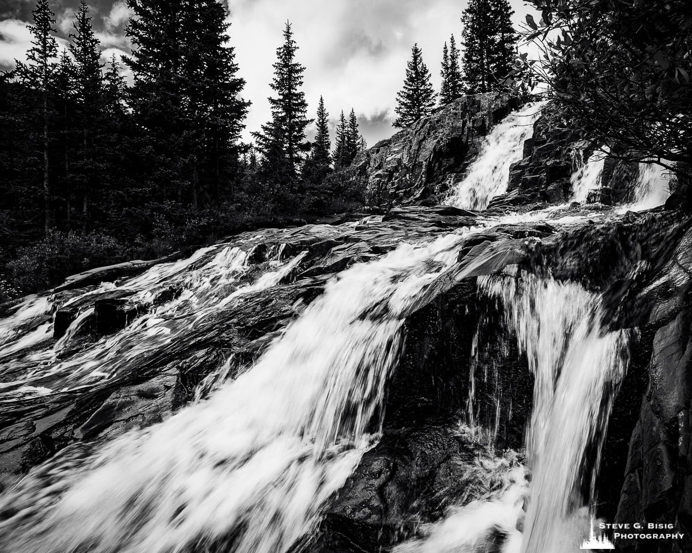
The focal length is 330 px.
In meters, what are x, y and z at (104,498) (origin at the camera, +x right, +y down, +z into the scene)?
(-2.56, 2.36, 3.52)

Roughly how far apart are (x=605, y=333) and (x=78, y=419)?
6517mm

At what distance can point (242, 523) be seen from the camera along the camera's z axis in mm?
3102

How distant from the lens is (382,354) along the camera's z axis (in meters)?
4.25

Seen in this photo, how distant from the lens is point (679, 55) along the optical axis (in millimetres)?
2395

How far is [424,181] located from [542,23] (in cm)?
2672

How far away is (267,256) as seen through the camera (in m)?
11.3

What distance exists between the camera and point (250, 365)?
5.28 meters

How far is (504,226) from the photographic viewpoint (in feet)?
31.9

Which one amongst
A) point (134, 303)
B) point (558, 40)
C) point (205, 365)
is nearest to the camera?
point (558, 40)

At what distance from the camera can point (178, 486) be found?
3.59 meters

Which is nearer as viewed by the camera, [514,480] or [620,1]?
[620,1]

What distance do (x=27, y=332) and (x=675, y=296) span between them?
45.1ft

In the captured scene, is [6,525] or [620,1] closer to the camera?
[620,1]

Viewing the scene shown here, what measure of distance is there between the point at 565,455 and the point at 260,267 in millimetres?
9438

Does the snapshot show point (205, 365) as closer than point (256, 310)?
Yes

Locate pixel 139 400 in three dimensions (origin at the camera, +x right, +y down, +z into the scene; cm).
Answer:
(-306, 184, 490)

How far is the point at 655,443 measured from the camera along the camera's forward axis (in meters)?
1.89

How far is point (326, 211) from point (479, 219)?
42.0 ft

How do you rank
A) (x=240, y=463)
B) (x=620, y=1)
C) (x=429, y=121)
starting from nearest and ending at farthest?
(x=620, y=1), (x=240, y=463), (x=429, y=121)

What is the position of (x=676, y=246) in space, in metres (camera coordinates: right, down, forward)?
(2.94, -0.26, 2.95)

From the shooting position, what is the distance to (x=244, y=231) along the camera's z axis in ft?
53.3

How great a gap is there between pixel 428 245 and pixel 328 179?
750 inches
